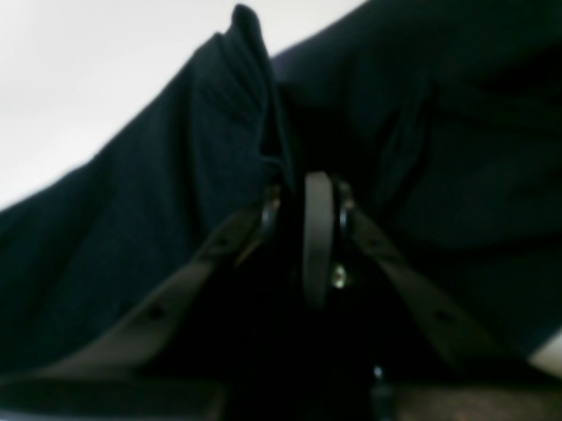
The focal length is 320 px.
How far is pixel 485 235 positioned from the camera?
13.0cm

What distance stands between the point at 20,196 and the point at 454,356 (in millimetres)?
192

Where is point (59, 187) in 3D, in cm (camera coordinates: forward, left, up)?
(15.8, 10.6, 1.1)

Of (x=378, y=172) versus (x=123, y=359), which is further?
(x=378, y=172)

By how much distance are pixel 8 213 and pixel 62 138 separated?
4.5cm

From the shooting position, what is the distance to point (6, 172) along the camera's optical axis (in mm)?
167

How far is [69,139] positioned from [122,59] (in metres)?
0.05

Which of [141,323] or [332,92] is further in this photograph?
[332,92]

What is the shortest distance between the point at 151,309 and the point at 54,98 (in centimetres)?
16.9

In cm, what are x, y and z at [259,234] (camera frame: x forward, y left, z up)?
(9.2, 0.6, -0.7)

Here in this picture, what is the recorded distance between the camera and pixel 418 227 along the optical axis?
13.5 cm

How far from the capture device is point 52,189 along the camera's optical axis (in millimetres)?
159

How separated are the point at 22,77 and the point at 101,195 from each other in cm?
9.2

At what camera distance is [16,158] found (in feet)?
0.56

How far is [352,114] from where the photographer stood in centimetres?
15.2

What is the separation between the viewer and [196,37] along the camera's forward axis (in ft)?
0.62

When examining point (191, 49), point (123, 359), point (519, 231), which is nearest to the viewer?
point (123, 359)

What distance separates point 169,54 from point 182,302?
16.7 cm

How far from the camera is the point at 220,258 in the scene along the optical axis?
0.08 m

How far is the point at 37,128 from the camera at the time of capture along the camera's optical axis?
0.17 metres

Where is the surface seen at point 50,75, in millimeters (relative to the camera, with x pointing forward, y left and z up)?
(182, 126, 74)

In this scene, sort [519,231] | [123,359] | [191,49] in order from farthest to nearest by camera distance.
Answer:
[191,49] > [519,231] > [123,359]
